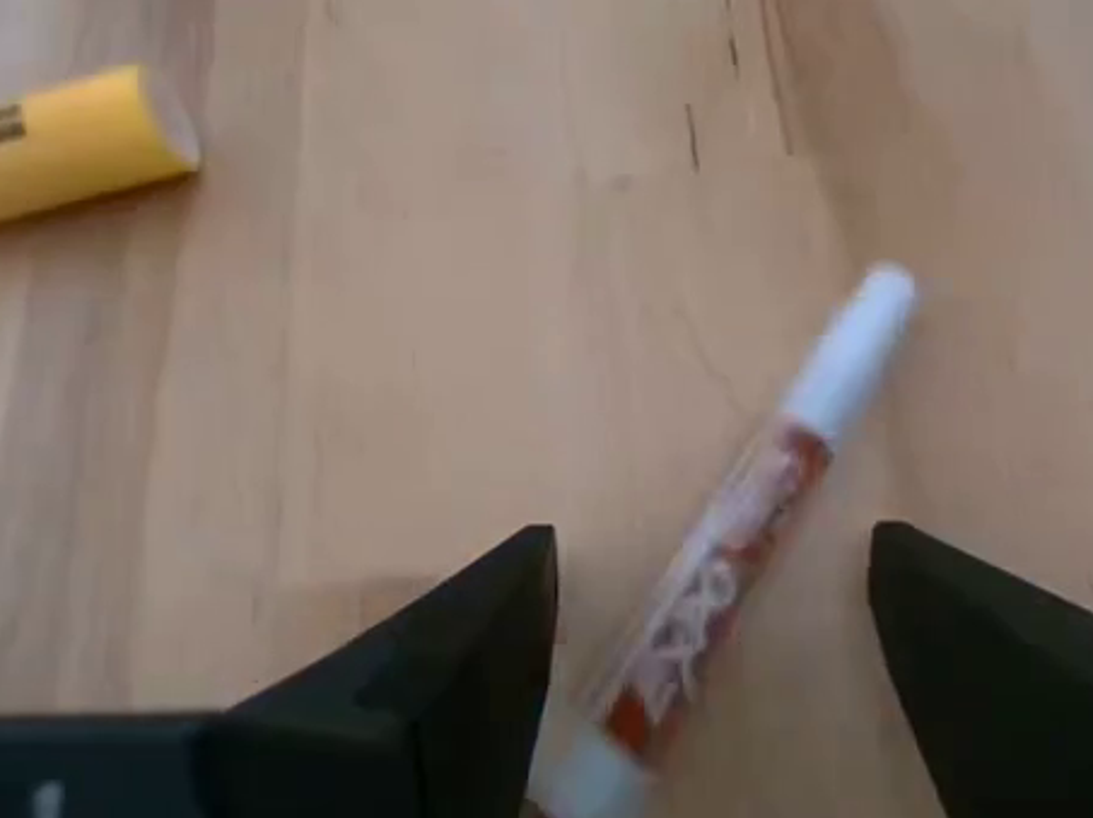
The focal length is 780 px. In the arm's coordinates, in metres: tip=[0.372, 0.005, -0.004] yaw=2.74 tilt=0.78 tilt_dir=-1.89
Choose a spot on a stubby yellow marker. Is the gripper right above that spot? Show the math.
Stubby yellow marker: at (18, 155)
Going straight down, the gripper lands at: (722, 567)
Error right in the picture ≈ -0.115 m
Error up in the picture ≈ 0.067 m
Picture right, in the arm's axes = (cos(yaw), sin(yaw)) = (cos(2.74), sin(2.74)) = (-0.920, 0.391)
Picture up, in the arm's axes = (-sin(yaw), cos(yaw)) = (-0.391, -0.920)
Move = error right × picture right + error up × picture up = -0.115 × (-0.920, 0.391) + 0.067 × (-0.391, -0.920) = (0.080, -0.107) m
Goal = tip + move = (0.372, 0.005) + (0.080, -0.107) = (0.452, -0.102) m
Length of the move = √(0.080² + (-0.107)²) = 0.134 m
Lined up (within 0.02 m)? 0.134 ≥ 0.02, so no
